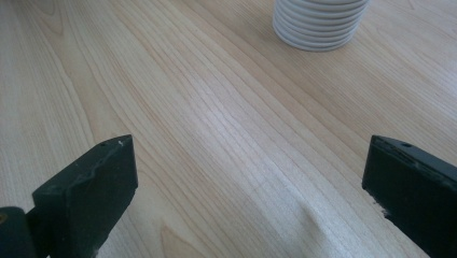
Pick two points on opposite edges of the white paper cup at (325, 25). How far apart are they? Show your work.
Physical span ~ 6.7 cm
Edges: (273, 25), (357, 25)
Span in pixels = 357 - 273 = 84 px
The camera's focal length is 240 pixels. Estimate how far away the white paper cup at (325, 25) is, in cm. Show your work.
Depth = focal length * physical span / span in pixels = 240 * 6.7 / 84 = 19.1 cm
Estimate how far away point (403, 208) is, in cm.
7.1
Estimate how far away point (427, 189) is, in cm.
6.3
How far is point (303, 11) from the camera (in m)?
0.171
